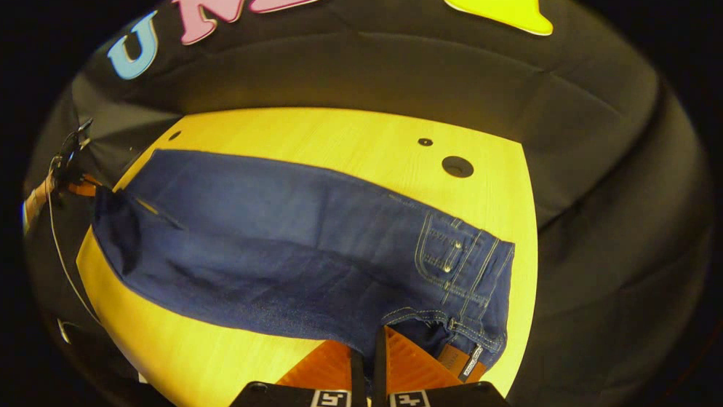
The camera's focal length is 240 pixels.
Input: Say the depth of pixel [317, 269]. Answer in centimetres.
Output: 25.6 cm
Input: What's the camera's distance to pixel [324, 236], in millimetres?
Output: 288 mm
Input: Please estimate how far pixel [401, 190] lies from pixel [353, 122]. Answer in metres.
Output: 0.215 m
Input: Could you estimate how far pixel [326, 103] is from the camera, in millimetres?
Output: 474 mm
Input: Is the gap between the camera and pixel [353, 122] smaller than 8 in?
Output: No
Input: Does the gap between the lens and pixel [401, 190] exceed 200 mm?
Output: Yes
